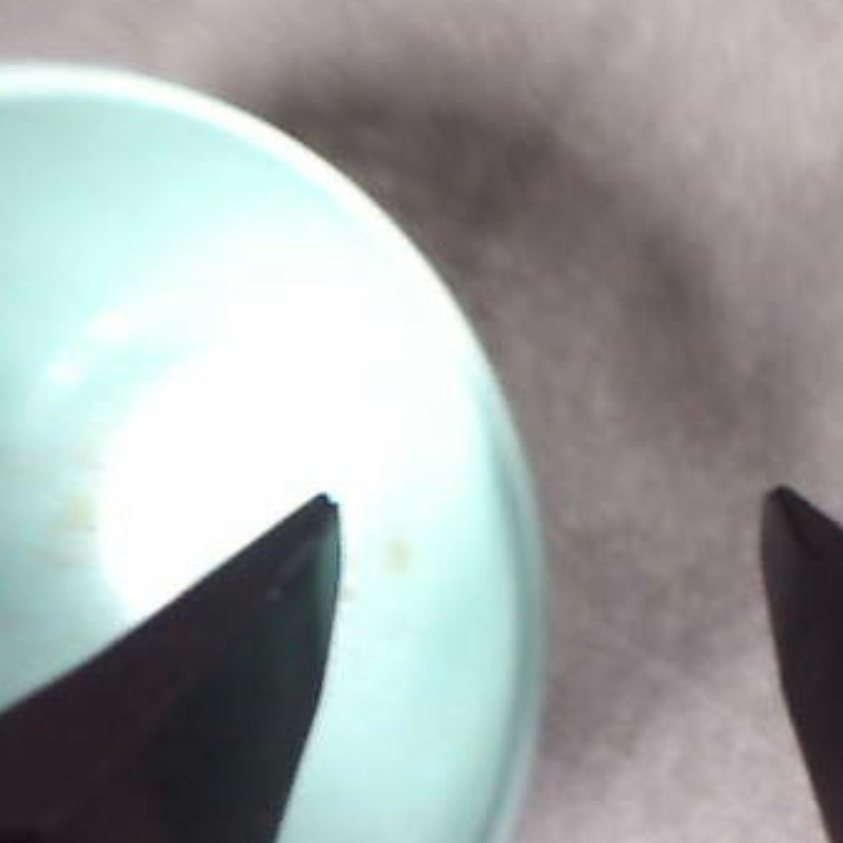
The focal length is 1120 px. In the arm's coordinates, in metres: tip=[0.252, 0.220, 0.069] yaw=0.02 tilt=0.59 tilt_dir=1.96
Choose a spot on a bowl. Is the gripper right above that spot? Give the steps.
Bowl: pixel (68, 322)
Going straight down, the gripper lands at: (622, 510)
Gap right in the picture ~ -0.082 m
Gap up in the picture ~ 0.028 m
Picture right, in the arm's axes = (cos(yaw), sin(yaw)) = (cos(0.02), sin(0.02)) = (1.000, 0.020)
Picture up, in the arm's axes = (-sin(yaw), cos(yaw)) = (-0.020, 1.000)
Move = gap right * picture right + gap up * picture up = -0.082 * (1.000, 0.020) + 0.028 * (-0.020, 1.000) = (-0.083, 0.026) m
Target = tip + move = (0.252, 0.220) + (-0.083, 0.026) = (0.169, 0.246) m
Distance to move = sqrt((-0.083)**2 + 0.026**2) = 0.087 m
Lined up (within 0.02 m)? 0.087 >= 0.02, so no
